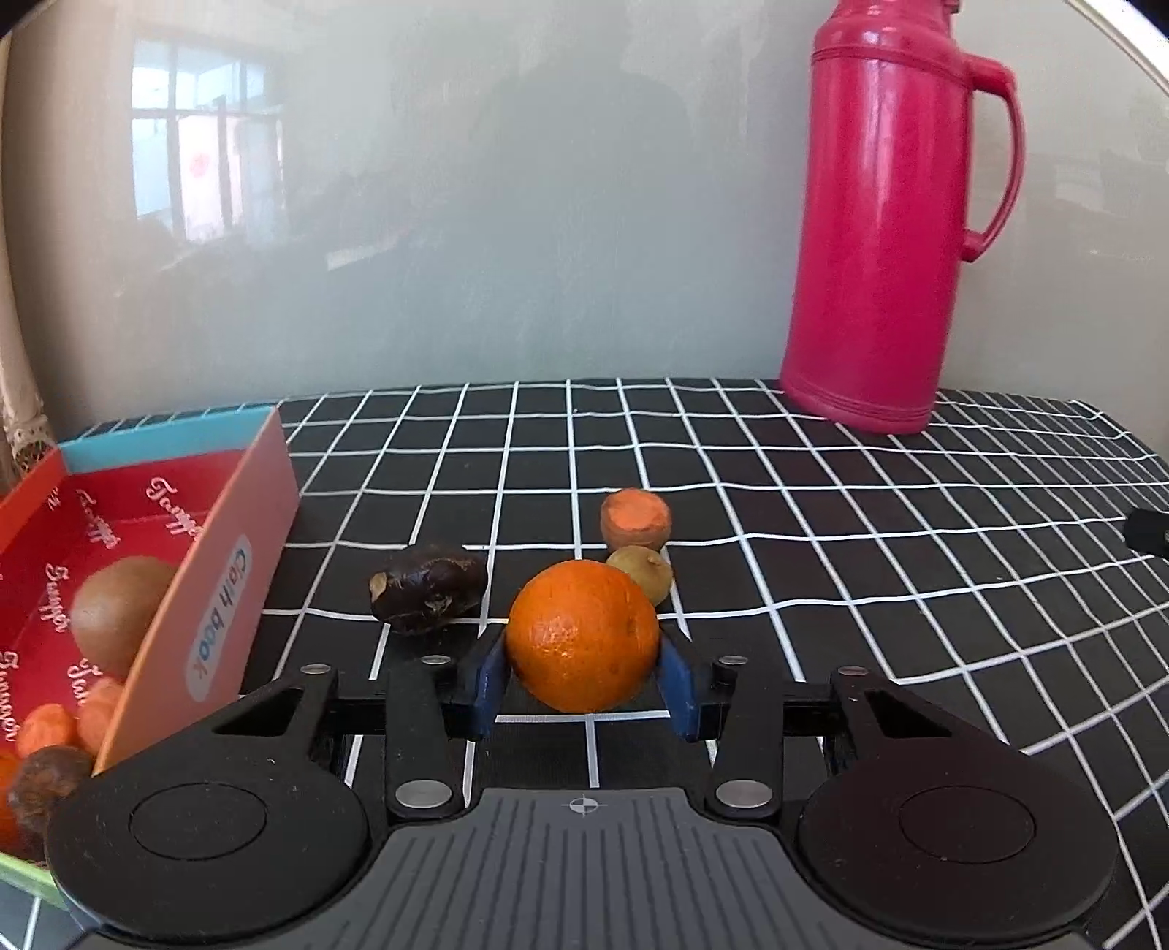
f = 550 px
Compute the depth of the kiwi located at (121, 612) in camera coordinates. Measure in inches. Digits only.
5.6

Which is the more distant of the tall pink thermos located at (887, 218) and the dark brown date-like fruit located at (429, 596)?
tall pink thermos

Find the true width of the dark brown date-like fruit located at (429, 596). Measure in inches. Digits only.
1.1

